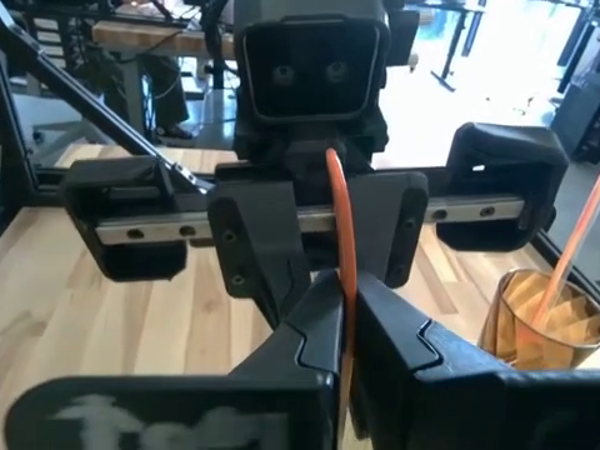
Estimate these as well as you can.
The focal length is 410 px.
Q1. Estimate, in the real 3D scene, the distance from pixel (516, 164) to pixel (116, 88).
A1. 1675 millimeters.

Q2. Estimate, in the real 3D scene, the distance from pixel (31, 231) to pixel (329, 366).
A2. 560 millimeters.

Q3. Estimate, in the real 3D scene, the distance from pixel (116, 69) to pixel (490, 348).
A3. 1574 millimeters.

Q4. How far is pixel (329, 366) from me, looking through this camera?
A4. 60 millimeters.

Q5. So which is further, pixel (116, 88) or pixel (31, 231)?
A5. Pixel (116, 88).

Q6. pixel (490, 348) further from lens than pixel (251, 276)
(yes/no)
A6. Yes.

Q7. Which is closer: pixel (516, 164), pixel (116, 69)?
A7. Pixel (516, 164).

